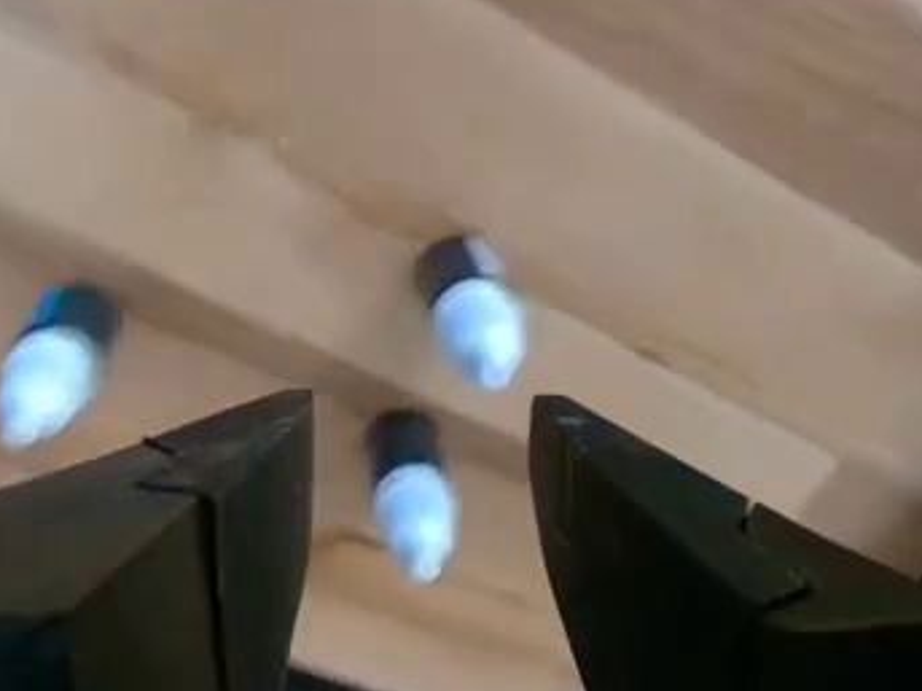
Find: distance between gripper tips and the tiny white-capped bottle near x=55, y=361. Round it. Use a full sentence. Answer: The distance separating the tiny white-capped bottle near x=55, y=361 from the fingertips is 9 cm.
